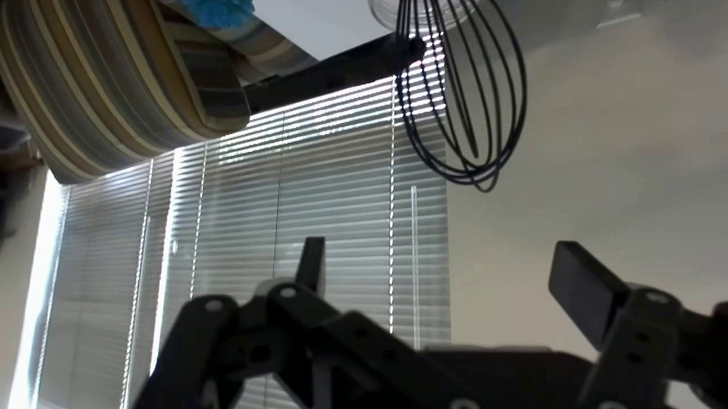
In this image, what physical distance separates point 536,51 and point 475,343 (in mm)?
597

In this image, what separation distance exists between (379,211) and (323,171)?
0.703ft

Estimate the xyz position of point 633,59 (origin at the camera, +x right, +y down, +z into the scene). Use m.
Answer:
(0.484, -0.262, 0.749)

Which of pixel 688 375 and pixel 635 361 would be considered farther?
pixel 688 375

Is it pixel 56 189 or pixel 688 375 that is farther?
pixel 56 189

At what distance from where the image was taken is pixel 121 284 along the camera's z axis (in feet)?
4.988

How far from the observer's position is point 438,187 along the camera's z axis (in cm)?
91.4

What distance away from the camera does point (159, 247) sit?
1432mm

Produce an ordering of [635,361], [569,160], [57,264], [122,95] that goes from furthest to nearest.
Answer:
[57,264] → [569,160] → [122,95] → [635,361]

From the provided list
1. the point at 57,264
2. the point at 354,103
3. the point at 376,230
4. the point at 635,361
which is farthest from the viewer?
the point at 57,264

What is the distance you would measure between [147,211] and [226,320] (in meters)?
1.593

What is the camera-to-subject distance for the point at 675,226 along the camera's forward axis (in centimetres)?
68.0

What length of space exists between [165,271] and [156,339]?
0.218m

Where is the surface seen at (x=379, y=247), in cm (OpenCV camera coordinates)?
(3.7, 9.7, 96.5)

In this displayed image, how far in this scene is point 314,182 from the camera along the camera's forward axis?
111.3cm

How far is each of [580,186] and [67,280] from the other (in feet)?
6.307

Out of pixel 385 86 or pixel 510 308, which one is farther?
pixel 385 86

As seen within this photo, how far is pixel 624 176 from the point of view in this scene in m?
0.729

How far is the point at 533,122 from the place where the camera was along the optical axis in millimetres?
826

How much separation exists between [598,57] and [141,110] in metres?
0.816

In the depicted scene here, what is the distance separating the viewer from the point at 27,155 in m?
2.013

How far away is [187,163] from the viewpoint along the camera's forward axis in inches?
56.40

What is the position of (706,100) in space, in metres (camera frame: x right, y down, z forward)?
(0.561, -0.174, 0.685)
